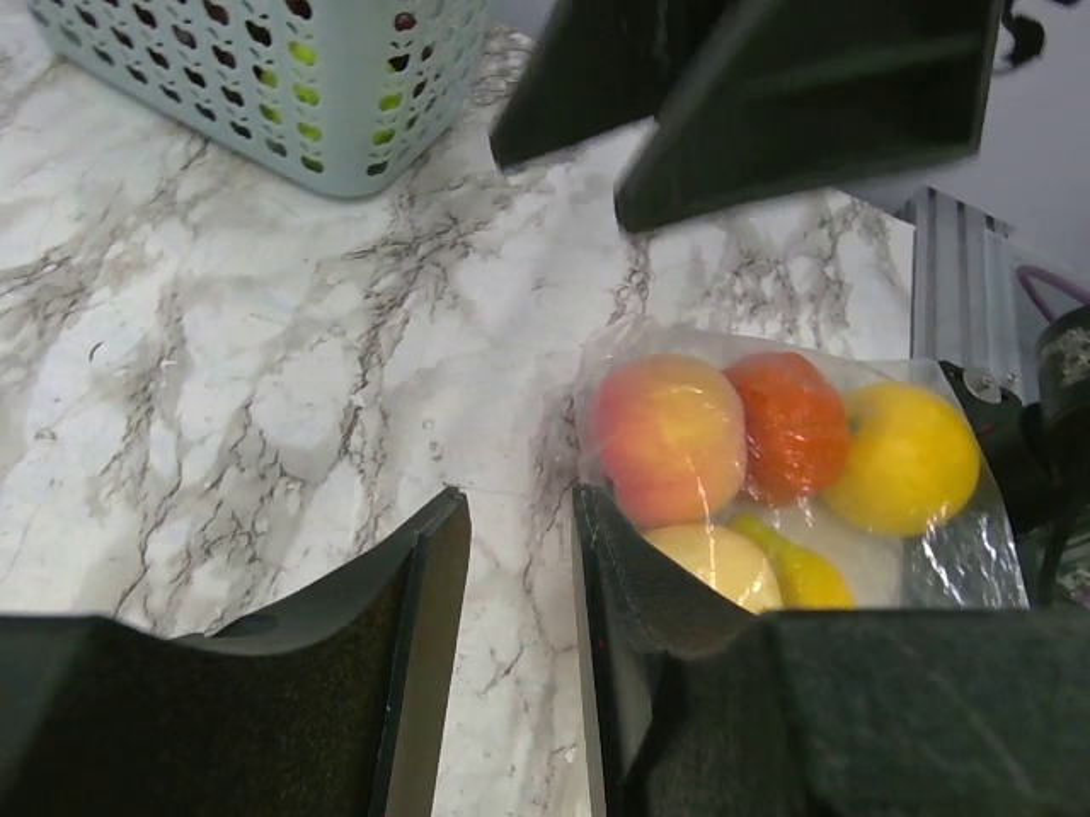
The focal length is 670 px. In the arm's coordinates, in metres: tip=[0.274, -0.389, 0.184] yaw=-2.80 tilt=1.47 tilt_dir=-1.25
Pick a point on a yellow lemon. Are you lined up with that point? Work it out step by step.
Yellow lemon: pixel (910, 477)
Spot straight below the gripper: (432, 673)
Gap right in the picture: about 0.219 m
Gap up in the picture: about 0.089 m
Picture right, in the arm's axes = (cos(yaw), sin(yaw)) = (cos(-2.80), sin(-2.80)) = (-0.942, -0.335)
Picture up, in the arm's axes = (-sin(yaw), cos(yaw)) = (0.335, -0.942)
Move = gap right * picture right + gap up * picture up = 0.219 * (-0.942, -0.335) + 0.089 * (0.335, -0.942) = (-0.176, -0.157) m
Goal = tip + move = (0.274, -0.389) + (-0.176, -0.157) = (0.098, -0.546) m
Length of the move = sqrt((-0.176)^2 + (-0.157)^2) = 0.236 m
Lined up (within 0.02 m)? 0.236 >= 0.02, so no
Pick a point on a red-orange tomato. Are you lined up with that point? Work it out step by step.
Red-orange tomato: pixel (796, 417)
Spot straight below the gripper: (432, 673)
Gap right in the picture: about 0.157 m
Gap up in the picture: about 0.111 m
Picture right, in the arm's axes = (cos(yaw), sin(yaw)) = (cos(-2.80), sin(-2.80)) = (-0.942, -0.335)
Picture up, in the arm's axes = (-sin(yaw), cos(yaw)) = (0.335, -0.942)
Move = gap right * picture right + gap up * picture up = 0.157 * (-0.942, -0.335) + 0.111 * (0.335, -0.942) = (-0.111, -0.157) m
Goal = tip + move = (0.274, -0.389) + (-0.111, -0.157) = (0.163, -0.546) m
Length of the move = sqrt((-0.111)^2 + (-0.157)^2) = 0.192 m
Lined up (within 0.02 m)? 0.192 >= 0.02, so no
